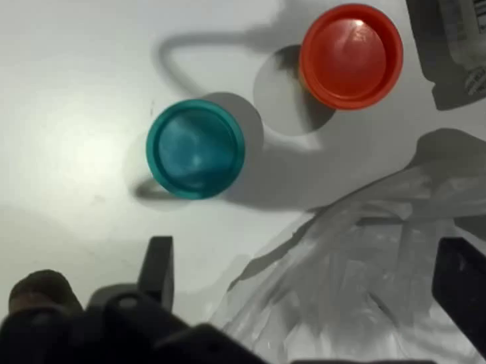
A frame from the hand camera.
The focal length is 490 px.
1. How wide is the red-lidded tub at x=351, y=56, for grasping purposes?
~2.0 inches
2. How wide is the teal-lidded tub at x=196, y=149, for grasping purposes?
~2.0 inches
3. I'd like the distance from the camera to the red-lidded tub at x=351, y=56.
~9.8 inches
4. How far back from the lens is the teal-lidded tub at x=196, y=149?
~9.9 inches
